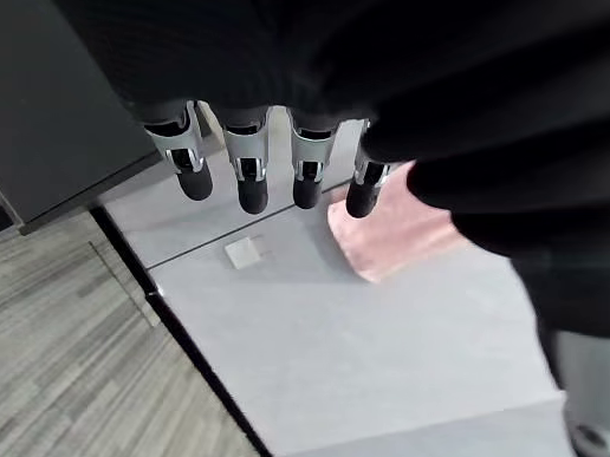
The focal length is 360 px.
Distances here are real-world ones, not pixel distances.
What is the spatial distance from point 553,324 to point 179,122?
0.517 ft

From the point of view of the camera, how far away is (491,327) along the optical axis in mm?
928

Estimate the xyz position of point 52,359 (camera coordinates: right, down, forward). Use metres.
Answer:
(-0.506, 0.266, 0.734)

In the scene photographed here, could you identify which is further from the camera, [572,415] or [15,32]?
[15,32]

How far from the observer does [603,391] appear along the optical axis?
116 mm

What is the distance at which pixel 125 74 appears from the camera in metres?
0.111

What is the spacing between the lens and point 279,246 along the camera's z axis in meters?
0.978

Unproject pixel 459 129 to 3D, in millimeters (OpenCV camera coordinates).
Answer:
(31, -20, 72)

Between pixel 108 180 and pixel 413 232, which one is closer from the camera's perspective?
pixel 108 180

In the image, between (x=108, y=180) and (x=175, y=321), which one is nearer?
(x=108, y=180)

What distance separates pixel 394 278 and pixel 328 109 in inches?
35.04

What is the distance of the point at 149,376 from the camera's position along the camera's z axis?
36.74 inches

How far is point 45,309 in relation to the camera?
2.510ft

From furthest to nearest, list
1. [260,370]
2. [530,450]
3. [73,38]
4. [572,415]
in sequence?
1. [260,370]
2. [530,450]
3. [73,38]
4. [572,415]

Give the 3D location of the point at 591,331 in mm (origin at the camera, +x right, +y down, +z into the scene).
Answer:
(91, 33, 107)

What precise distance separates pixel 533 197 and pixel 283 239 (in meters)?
0.896

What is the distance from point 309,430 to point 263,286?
1.815 feet

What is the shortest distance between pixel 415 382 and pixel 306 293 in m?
0.429

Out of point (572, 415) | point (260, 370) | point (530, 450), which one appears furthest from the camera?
point (260, 370)

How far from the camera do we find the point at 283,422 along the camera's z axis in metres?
1.182

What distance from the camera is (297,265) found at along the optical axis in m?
0.987

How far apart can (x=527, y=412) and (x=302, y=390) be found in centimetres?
65.9

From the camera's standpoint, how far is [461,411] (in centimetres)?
102.8
